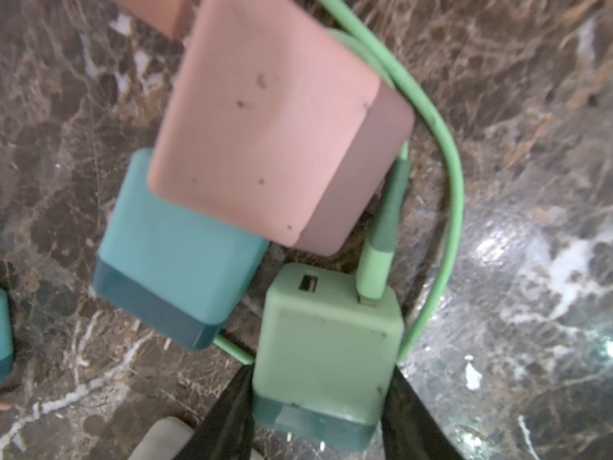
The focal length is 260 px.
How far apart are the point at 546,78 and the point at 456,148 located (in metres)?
0.03

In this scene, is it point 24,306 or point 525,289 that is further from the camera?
point 24,306

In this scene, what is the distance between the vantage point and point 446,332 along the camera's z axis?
0.09m

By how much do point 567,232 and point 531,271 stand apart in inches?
0.59

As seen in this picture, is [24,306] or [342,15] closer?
[342,15]

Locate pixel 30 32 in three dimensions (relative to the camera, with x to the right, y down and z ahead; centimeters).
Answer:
(-9.1, -6.1, 8.8)

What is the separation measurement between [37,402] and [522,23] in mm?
253

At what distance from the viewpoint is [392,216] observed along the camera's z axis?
0.240 ft

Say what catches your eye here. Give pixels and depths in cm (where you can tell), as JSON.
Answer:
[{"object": "green plug", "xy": [329, 346], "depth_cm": 7.5}, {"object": "teal plug", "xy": [173, 246], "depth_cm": 7.1}, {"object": "green cable", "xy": [456, 191]}, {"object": "pink plug", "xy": [265, 131]}]

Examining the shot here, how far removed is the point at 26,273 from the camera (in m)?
0.12

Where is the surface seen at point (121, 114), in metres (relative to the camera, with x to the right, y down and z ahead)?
(-0.063, -0.037, 0.091)

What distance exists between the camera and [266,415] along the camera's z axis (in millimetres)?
81

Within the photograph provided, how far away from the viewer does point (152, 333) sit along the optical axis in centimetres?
11.6

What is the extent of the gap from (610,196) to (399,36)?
0.08 m

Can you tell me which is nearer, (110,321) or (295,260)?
(295,260)

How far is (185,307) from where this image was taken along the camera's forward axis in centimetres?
7.5

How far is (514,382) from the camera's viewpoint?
9.3 cm

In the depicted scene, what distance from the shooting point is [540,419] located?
9.6cm
